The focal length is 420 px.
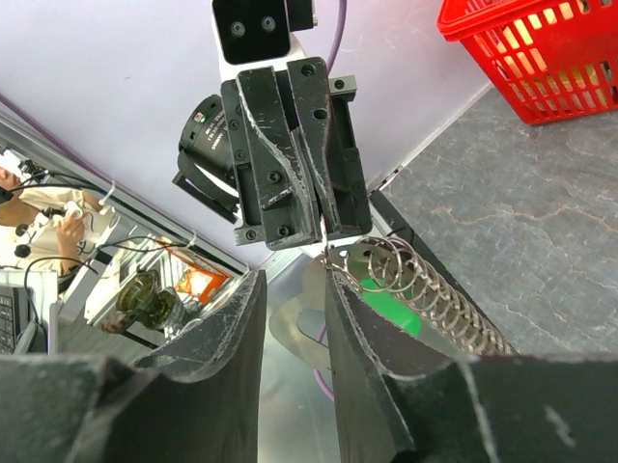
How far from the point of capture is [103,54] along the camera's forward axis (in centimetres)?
57.2

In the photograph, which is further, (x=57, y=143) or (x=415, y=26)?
(x=415, y=26)

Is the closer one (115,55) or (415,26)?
(115,55)

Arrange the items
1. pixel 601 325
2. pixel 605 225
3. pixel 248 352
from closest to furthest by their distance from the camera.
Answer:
pixel 248 352 < pixel 601 325 < pixel 605 225

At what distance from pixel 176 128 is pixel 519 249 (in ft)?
1.77

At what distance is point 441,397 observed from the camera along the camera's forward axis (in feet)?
0.13

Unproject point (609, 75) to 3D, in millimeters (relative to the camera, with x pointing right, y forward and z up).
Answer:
(374, 521, 194)

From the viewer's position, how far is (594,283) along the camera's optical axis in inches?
19.13

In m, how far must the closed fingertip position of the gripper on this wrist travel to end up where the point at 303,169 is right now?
0.05

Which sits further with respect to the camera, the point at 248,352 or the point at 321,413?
the point at 321,413

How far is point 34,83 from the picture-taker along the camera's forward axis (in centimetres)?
56.8

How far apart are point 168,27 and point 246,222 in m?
0.47

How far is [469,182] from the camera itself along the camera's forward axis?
0.67 meters

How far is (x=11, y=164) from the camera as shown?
61.6 cm

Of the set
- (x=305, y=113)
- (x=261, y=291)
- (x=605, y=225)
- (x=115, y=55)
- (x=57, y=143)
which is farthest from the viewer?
(x=57, y=143)

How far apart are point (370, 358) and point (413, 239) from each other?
631 mm

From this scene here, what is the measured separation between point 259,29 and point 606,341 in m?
0.47

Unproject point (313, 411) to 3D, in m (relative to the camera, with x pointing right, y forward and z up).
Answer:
(0.007, 0.640, -0.278)

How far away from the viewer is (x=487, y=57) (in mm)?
533

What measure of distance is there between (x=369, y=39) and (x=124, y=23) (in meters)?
0.38

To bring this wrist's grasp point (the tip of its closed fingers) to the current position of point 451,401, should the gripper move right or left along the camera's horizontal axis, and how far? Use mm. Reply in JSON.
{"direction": "right", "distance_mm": 17}

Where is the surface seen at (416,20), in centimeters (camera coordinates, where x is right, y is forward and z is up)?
(17.9, 69.2, 35.1)

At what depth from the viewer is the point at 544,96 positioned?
57.5 cm

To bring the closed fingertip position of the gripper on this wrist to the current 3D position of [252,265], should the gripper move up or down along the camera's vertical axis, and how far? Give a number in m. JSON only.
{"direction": "down", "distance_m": 0.056}

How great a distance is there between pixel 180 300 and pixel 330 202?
0.86m

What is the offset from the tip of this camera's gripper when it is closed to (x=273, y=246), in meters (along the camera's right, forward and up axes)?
(-0.014, 0.073, 0.010)

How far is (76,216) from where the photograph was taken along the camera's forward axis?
674mm
